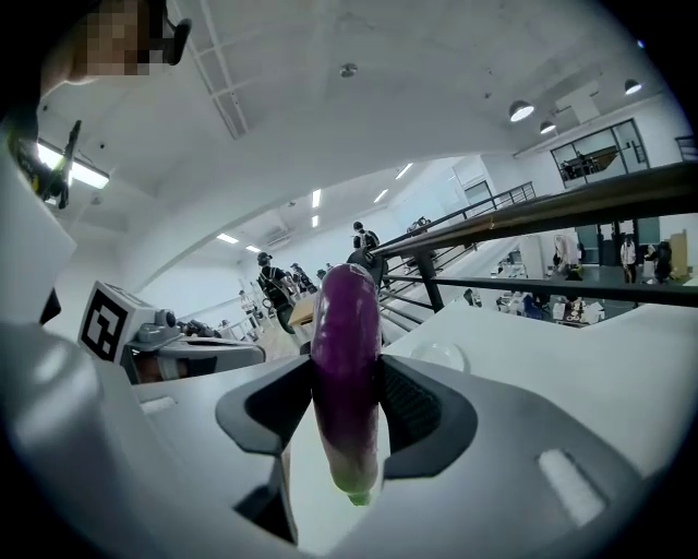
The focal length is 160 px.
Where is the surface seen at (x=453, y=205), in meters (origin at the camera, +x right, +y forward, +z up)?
(3.312, 4.521, 2.271)

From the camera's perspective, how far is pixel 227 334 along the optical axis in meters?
4.124

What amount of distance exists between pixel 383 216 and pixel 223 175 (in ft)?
15.236

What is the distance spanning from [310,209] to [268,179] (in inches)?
108.67

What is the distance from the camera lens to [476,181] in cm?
385.0

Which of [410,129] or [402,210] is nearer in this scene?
[410,129]

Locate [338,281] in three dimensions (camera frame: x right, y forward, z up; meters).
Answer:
(-0.007, 0.106, -0.003)

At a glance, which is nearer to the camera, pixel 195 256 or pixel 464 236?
pixel 464 236

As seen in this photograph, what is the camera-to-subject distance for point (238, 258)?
4.759 m

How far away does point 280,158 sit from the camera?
6.346 ft

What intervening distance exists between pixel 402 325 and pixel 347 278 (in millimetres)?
1519

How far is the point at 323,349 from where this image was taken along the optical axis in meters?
0.093

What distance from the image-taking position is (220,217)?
1821 mm

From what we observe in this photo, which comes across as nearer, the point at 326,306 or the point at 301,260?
the point at 326,306

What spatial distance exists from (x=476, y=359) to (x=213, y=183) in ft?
9.817

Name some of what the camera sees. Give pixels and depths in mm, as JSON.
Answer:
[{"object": "plate", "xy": [438, 357], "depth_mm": 326}, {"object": "eggplant", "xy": [347, 371], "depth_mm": 87}]

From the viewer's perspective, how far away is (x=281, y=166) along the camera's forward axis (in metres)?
1.959

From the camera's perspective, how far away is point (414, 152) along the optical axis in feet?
7.997
